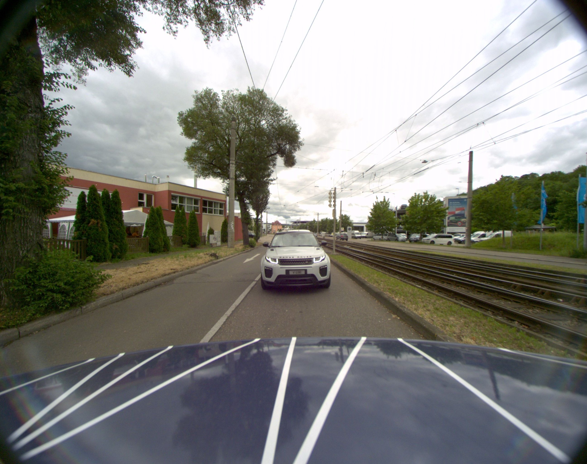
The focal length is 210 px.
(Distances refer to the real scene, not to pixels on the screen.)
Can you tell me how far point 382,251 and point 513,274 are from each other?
10171mm

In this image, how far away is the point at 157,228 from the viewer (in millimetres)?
13313

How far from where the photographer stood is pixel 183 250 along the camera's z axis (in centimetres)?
1624

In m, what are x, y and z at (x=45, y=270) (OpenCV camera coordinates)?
(-4.35, 0.63, 3.60)

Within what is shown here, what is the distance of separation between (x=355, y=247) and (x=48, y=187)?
73.2 ft

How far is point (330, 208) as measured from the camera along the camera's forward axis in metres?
14.1

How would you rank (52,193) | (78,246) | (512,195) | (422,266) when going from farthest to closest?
(512,195)
(422,266)
(78,246)
(52,193)

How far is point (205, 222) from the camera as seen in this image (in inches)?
1082

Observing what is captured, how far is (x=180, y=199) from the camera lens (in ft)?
81.3

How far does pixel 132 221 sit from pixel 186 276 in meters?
10.9

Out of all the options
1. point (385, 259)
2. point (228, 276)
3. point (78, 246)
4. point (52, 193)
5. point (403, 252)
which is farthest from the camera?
point (403, 252)

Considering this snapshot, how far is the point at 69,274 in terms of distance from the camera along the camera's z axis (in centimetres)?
411

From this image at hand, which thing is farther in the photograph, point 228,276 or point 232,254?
point 232,254

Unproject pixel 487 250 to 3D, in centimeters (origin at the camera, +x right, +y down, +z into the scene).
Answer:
(2005, 172, 2138)

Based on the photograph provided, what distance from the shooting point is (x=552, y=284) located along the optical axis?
6.95 metres

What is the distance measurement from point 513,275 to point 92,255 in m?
17.7

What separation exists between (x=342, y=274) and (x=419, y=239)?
3745 cm

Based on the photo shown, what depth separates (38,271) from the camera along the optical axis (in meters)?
3.81

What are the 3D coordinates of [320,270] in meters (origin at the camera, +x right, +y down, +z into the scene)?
(0.64, 0.88, 5.08)

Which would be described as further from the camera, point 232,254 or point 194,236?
point 194,236

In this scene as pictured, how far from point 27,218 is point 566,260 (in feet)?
87.5

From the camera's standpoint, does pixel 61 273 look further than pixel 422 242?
No

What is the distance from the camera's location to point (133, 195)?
880 inches
